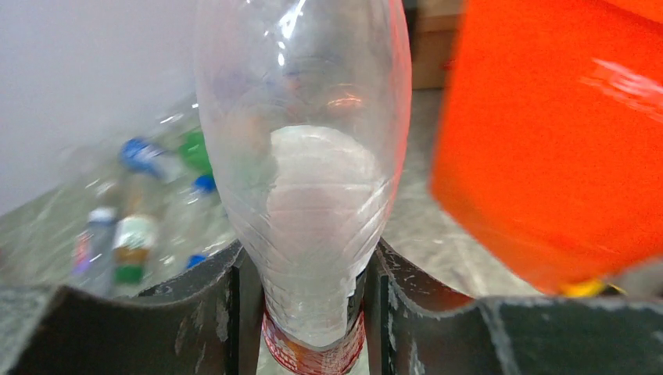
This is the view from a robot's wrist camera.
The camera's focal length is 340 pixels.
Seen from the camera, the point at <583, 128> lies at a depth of 0.253 m.
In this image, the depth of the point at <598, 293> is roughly 0.424 m.
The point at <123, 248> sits 0.469 m from the camera.
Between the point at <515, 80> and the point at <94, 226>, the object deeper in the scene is the point at <94, 226>.
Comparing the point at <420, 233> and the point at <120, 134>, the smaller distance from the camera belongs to the point at <420, 233>.
